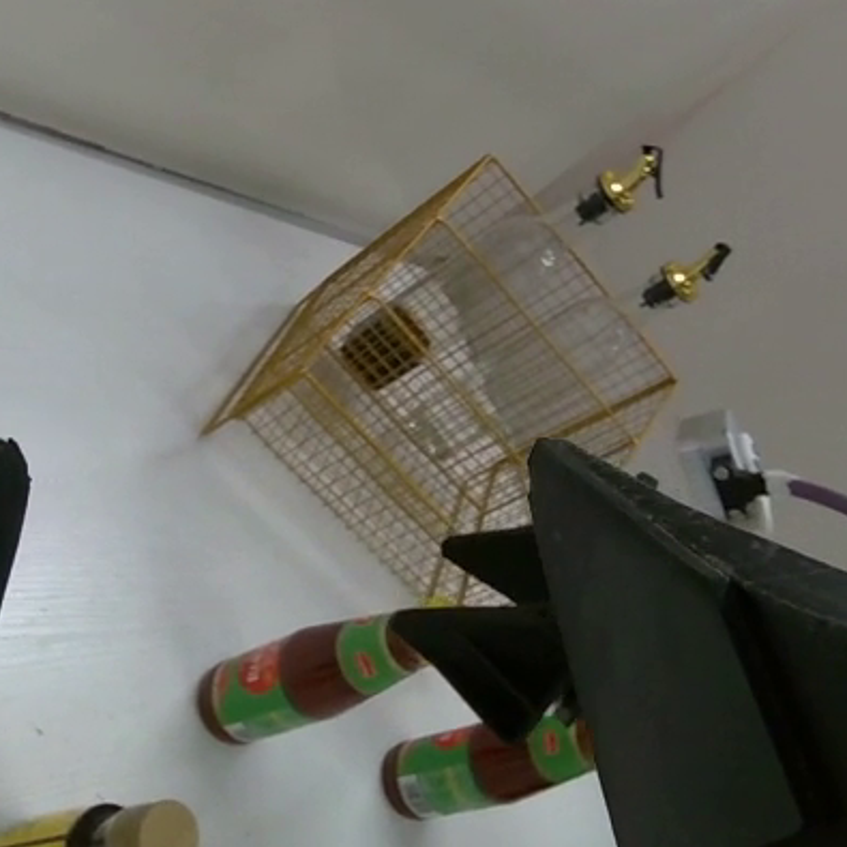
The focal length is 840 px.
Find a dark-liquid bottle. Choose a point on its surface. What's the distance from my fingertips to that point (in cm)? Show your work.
Where the fingertips would meet: at (275, 455), depth ~ 14.9 cm
Dark-liquid bottle: at (294, 682), depth ~ 47.3 cm
Ahead = object depth - fingertip depth = 47.3 - 14.9 = 32.4 cm
Right of the fingertips ~ -0.2 cm
Down from the fingertips ~ 16.4 cm
Straight-line distance = sqrt(ahead**2 + right**2 + down**2) = sqrt(32.4**2 + (-0.2)**2 + 16.4**2) = 36.3 cm
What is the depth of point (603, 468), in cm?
12.4
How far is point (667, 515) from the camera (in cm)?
10.3
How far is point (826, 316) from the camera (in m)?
0.795
